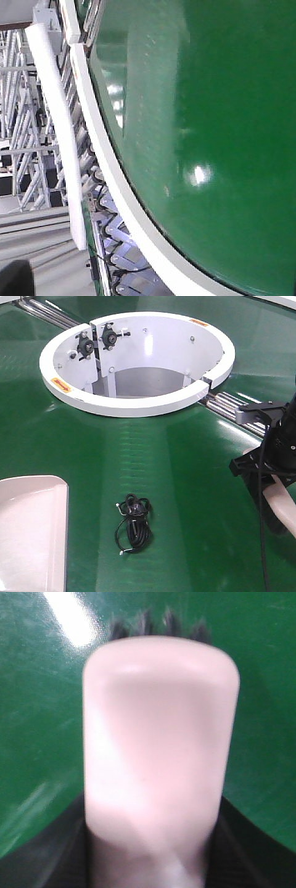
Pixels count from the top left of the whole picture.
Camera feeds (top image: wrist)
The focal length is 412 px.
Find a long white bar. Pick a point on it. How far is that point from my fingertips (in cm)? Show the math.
Where the fingertips would meet: pixel (166, 286), depth ≈ 12.0 cm
Long white bar: pixel (64, 142), depth ≈ 181.1 cm
Forward = object depth - fingertip depth = 181.1 - 12.0 = 169.1 cm
Right of the fingertips ≈ -44.1 cm
Down from the fingertips ≈ -21.0 cm
Distance = √(forward² + right² + down²) = √(169.1² + (-44.1)² + (-21.0)²) = 176.0 cm
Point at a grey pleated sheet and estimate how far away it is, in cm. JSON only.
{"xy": [3, 238], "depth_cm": 208.6}
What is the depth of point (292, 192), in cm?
47.8
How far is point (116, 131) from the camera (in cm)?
111.5
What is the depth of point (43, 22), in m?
1.74
